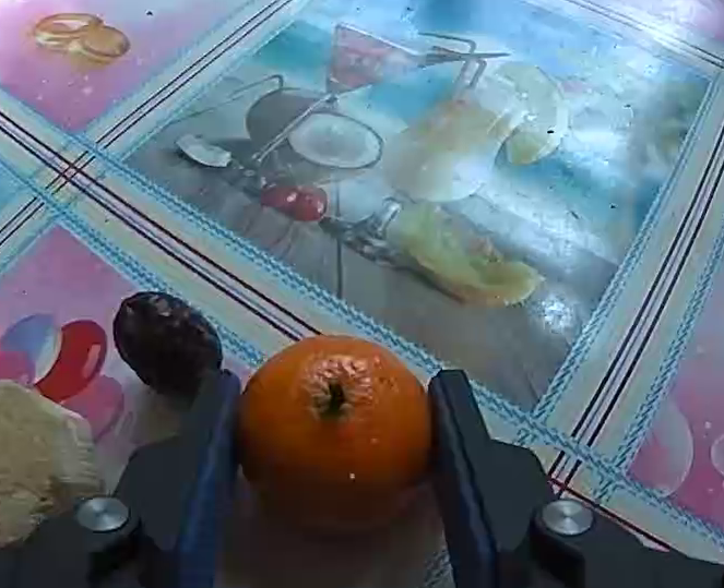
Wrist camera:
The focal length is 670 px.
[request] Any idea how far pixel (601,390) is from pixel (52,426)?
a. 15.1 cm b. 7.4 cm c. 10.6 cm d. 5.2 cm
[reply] c. 10.6 cm
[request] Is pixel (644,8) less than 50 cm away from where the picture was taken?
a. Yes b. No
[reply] a. Yes
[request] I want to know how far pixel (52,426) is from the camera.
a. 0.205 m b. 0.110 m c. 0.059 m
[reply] b. 0.110 m
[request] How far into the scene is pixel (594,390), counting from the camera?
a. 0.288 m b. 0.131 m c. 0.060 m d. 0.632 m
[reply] b. 0.131 m
